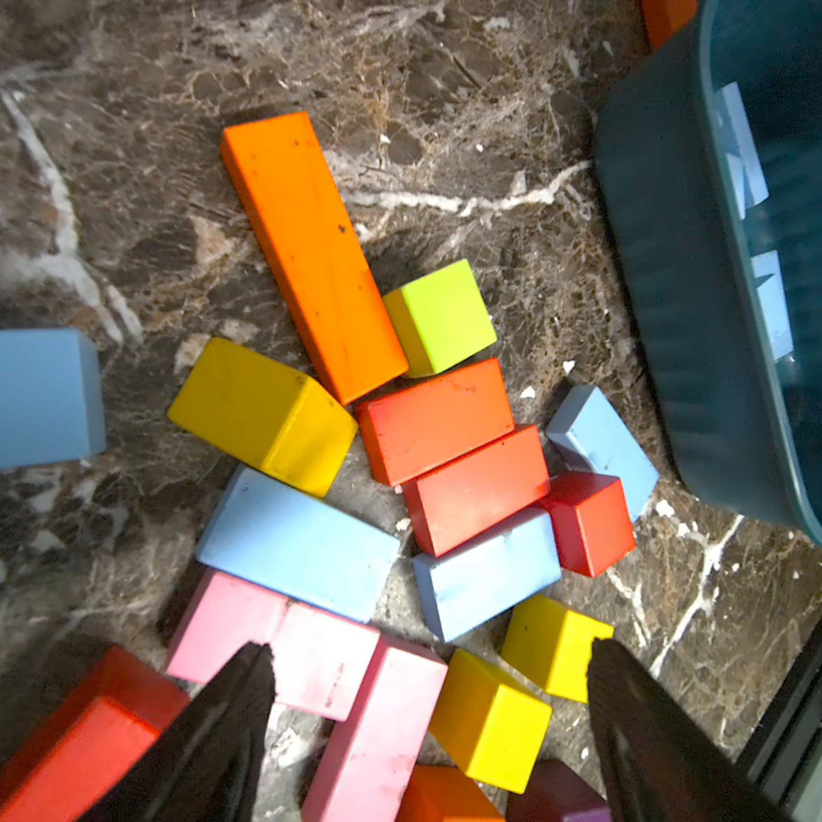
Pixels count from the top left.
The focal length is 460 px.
<question>Suppose a depth-based mist overlay is applied to the picture. Which of the blue block at 3,389 or the blue cube at 588,432 would be hidden more by the mist?</question>
<answer>The blue cube.</answer>
<question>With equal real widths, which would appear wider in the image: the blue block at 3,389 or the blue cube at 588,432?</question>
<answer>The blue block.</answer>
<question>From this camera angle, which side of the lime-green cube at 437,306 should you avoid searching to find the blue block at 3,389: right or left?</question>
<answer>Right.</answer>
<question>If a line-scan sensor read this frame column by column starting from the left edge, which would it capture first, the blue block at 3,389 or the blue cube at 588,432?</question>
<answer>The blue block.</answer>
<question>If a wiper moved leftward across the whole photo, which would it pass later, the blue cube at 588,432 or the lime-green cube at 437,306?</question>
<answer>The lime-green cube.</answer>
